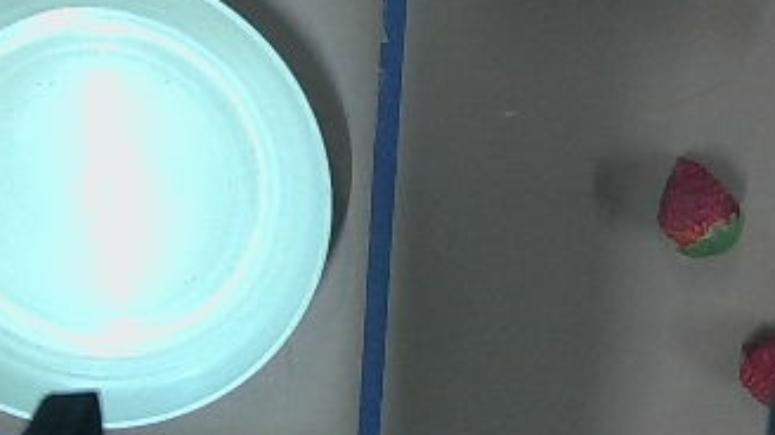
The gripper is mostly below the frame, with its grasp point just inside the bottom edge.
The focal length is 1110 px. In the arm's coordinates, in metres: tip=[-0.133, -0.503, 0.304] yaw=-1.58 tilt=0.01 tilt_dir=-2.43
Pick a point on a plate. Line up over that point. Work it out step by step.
Plate: pixel (86, 178)
Spot straight below the gripper: (392, 87)
Error right in the picture ≈ -0.129 m
Error up in the picture ≈ -0.035 m
Picture right, in the arm's axes = (cos(yaw), sin(yaw)) = (cos(-1.58), sin(-1.58)) = (-0.009, -1.000)
Picture up, in the arm's axes = (-sin(yaw), cos(yaw)) = (1.000, -0.009)
Move = error right * picture right + error up * picture up = -0.129 * (-0.009, -1.000) + (-0.035) * (1.000, -0.009) = (-0.034, 0.129) m
New position = tip + move = (-0.133, -0.503) + (-0.034, 0.129) = (-0.167, -0.374) m
Distance to move = sqrt((-0.034)^2 + 0.129^2) = 0.133 m
Lined up to begin with (within 0.02 m)? 0.133 >= 0.02, so no
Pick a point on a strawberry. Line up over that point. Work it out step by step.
Strawberry: pixel (700, 216)
Spot straight below the gripper: (392, 87)
Error right in the picture ≈ 0.121 m
Error up in the picture ≈ -0.050 m
Picture right, in the arm's axes = (cos(yaw), sin(yaw)) = (cos(-1.58), sin(-1.58)) = (-0.009, -1.000)
Picture up, in the arm's axes = (-sin(yaw), cos(yaw)) = (1.000, -0.009)
Move = error right * picture right + error up * picture up = 0.121 * (-0.009, -1.000) + (-0.050) * (1.000, -0.009) = (-0.051, -0.121) m
New position = tip + move = (-0.133, -0.503) + (-0.051, -0.121) = (-0.184, -0.624) m
Distance to move = sqrt((-0.051)^2 + (-0.121)^2) = 0.131 m
Lined up to begin with (within 0.02 m)? 0.131 >= 0.02, so no
